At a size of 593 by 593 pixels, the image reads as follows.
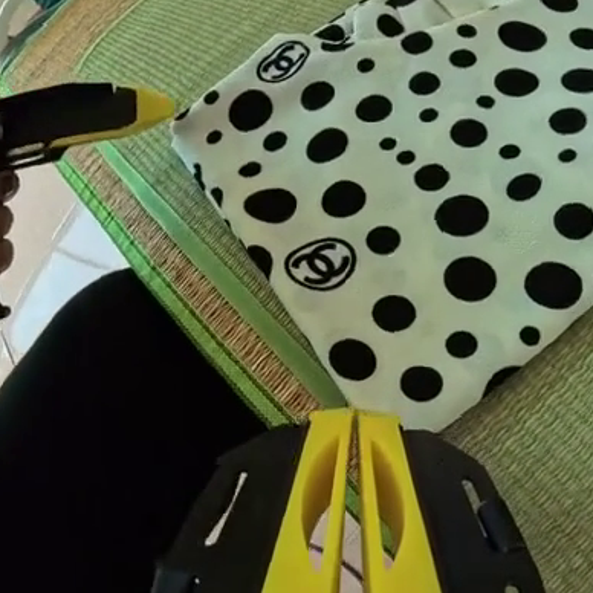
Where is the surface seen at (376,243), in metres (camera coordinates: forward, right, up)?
(0.231, 0.042, 0.029)

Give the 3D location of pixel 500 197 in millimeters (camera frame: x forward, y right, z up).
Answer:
(212, 103, 56)

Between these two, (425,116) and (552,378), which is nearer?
(552,378)

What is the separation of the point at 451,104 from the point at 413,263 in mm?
106

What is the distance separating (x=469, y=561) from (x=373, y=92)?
27.0 cm

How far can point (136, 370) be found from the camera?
0.25 meters

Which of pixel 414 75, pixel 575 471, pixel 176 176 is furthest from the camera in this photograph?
pixel 176 176

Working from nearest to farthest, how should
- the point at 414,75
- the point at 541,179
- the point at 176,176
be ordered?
1. the point at 541,179
2. the point at 414,75
3. the point at 176,176

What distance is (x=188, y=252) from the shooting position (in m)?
0.29

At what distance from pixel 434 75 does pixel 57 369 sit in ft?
0.95

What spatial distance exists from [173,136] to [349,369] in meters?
0.23

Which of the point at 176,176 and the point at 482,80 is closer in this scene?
the point at 482,80

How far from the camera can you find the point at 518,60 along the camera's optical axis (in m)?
0.23

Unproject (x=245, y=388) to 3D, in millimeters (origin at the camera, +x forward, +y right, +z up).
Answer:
(240, -30, -51)

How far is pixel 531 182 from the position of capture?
20.5 cm

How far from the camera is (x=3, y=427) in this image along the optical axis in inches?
9.03

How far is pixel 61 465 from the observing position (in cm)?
21.5

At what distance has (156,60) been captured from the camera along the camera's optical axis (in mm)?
408

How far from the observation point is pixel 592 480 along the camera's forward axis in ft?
0.51

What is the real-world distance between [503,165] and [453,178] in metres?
0.03

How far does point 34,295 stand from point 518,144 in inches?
58.54

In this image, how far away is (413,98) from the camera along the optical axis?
253mm
